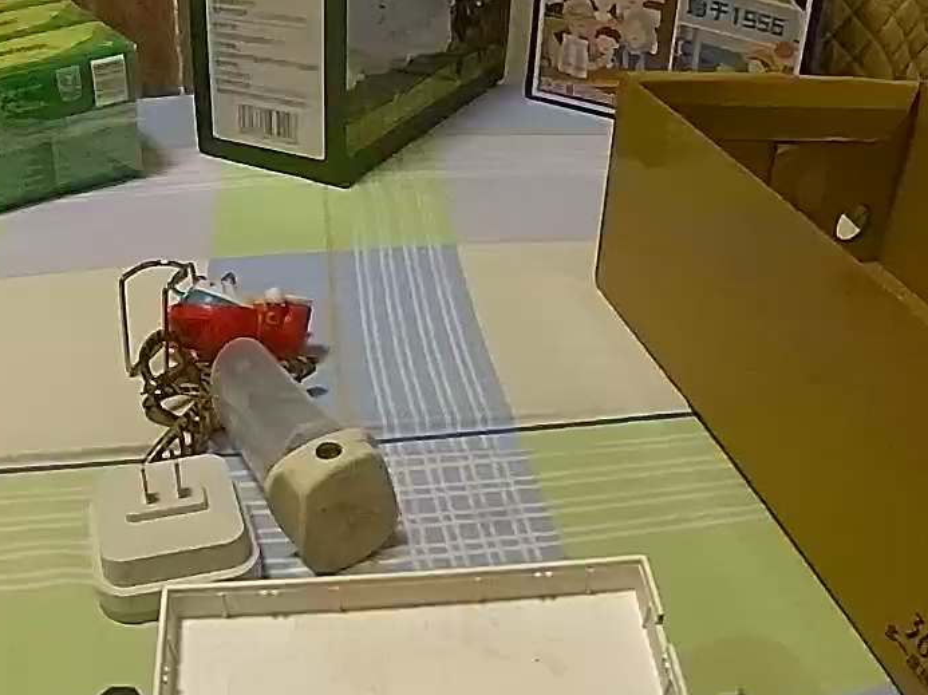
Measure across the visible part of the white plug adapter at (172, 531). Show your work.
True span ~ 6.1 cm
Opposite edges: (93, 568), (239, 502)
Span in pixels = sqrt((239 - 93)**2 + (568 - 502)**2) = 160 px
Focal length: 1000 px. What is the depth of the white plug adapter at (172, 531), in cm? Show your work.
Distance = focal length * true span / span in pixels = 1000 * 6.1 / 160 = 38.1 cm
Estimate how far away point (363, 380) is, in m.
0.483
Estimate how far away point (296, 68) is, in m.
0.603
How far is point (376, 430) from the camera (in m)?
0.454
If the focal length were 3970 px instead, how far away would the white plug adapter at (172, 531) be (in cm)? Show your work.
Distance = focal length * true span / span in pixels = 3970 * 6.1 / 160 = 151.4 cm
